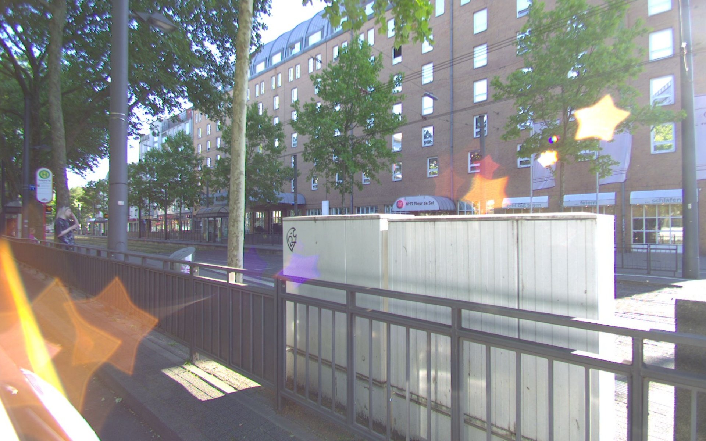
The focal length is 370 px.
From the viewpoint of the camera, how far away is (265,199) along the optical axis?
3102 cm

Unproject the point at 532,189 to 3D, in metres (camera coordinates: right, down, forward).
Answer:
(13.42, -2.08, 26.61)

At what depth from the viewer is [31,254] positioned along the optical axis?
10848 mm

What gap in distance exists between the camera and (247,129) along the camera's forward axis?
13.8 feet

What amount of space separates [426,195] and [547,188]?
40.1 feet

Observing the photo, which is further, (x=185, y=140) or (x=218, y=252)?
(x=185, y=140)

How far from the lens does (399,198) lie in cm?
3461

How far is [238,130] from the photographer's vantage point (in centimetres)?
420

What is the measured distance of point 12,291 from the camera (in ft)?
26.8

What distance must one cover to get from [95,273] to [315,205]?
36.8 meters

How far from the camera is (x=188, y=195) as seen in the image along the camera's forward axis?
37207 millimetres

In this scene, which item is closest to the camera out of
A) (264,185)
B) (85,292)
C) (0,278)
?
(85,292)

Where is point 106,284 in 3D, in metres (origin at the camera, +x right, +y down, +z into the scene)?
(-3.78, 0.99, 5.76)

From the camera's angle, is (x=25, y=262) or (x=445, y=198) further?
(x=445, y=198)

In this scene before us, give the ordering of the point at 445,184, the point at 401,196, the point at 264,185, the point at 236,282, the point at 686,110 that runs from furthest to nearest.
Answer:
the point at 401,196 > the point at 445,184 > the point at 264,185 > the point at 686,110 > the point at 236,282

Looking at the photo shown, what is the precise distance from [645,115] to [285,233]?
13.9 m

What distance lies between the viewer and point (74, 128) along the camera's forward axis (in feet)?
69.7

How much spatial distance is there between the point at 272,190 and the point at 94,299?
1021 inches

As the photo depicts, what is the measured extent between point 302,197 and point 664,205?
33.3 meters

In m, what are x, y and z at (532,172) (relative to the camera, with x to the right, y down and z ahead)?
(11.26, -2.78, 22.28)

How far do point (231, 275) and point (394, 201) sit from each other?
84.6ft

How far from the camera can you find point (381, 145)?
64.3 feet

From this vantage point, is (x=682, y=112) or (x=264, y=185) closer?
(x=682, y=112)
